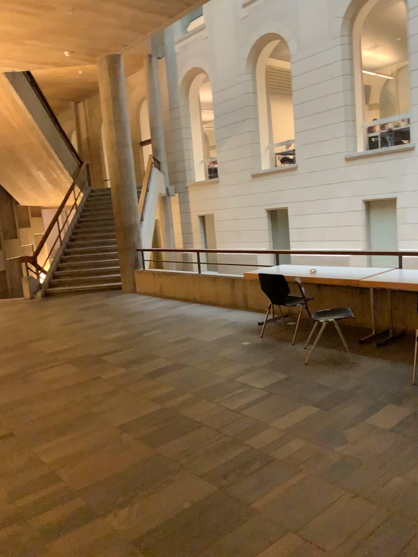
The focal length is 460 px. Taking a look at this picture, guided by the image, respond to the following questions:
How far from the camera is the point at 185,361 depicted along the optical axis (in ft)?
16.4

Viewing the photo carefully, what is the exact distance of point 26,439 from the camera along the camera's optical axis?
3.42m

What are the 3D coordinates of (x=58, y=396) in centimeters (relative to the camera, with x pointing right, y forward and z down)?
(-138, 421, 109)

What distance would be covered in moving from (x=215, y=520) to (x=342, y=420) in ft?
4.43

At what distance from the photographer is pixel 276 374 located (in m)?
4.36

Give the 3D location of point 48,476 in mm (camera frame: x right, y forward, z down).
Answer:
(-1015, 2895, 1251)

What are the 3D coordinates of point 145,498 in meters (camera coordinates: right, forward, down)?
(-0.36, 2.60, 1.25)

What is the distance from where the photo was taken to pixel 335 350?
16.0 ft

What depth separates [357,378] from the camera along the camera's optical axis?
161 inches

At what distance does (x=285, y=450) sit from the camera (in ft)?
9.77

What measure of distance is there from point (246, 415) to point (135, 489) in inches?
44.2

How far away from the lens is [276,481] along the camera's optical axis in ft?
8.70

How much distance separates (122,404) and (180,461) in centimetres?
112

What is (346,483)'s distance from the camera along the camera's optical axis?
2578 millimetres

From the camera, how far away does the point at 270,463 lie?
2.84 metres
